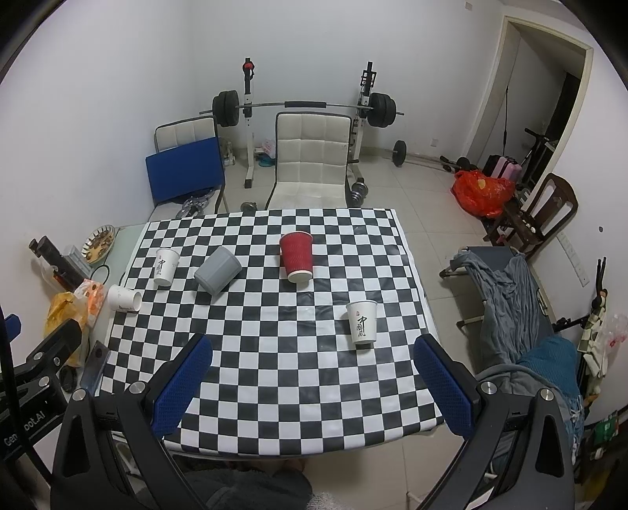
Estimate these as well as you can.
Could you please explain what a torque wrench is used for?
It is used to tighten bolts or nuts to a specific torque.
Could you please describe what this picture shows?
A robot with black and blue arms faces a table with a black-and-white checkered cover and several cups on it, in a room with a barbell rack, chairs and assorted household items.
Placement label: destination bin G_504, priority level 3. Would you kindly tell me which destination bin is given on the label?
G_504
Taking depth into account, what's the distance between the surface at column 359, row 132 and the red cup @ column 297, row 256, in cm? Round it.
approximately 200cm
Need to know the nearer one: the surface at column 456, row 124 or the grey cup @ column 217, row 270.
the grey cup @ column 217, row 270
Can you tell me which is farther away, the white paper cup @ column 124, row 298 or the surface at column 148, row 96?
the surface at column 148, row 96
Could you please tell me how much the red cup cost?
I can't tell from a photo.
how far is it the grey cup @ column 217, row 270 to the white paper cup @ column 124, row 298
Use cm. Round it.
approximately 29cm
